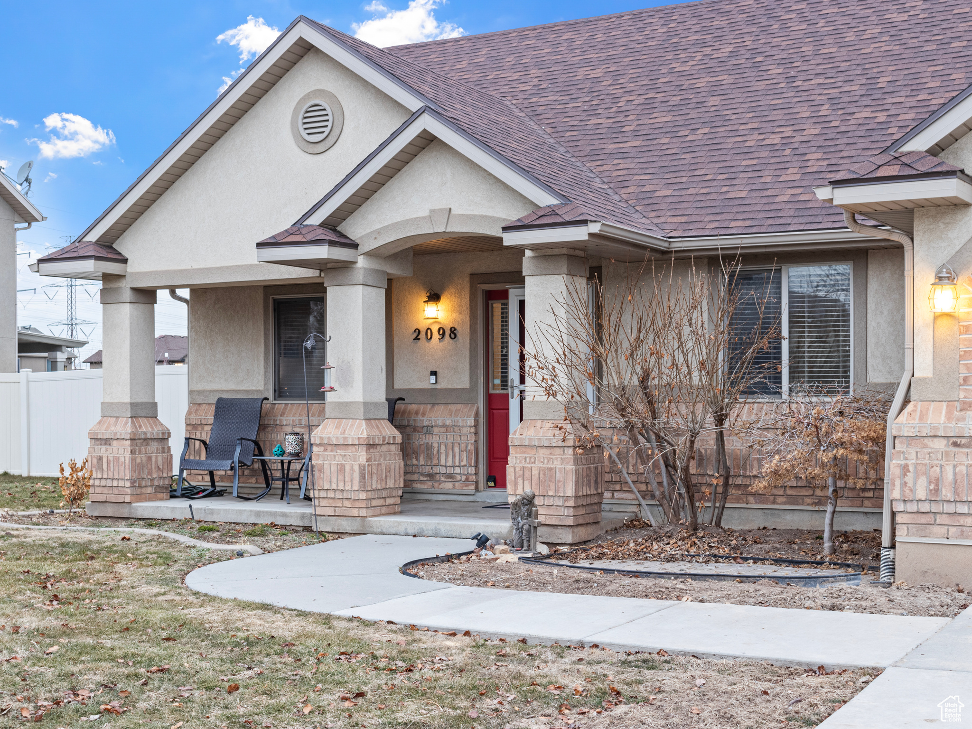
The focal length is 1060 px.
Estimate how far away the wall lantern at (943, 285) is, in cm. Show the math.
Edge pixels: (943, 263), (943, 312)
Physical size ≈ 35.7 cm
Size in pixels = 312 - 263 = 49 px
Distance = focal length × physical size / size in pixels = 1060 × 35.7 / 49 = 772.3 cm
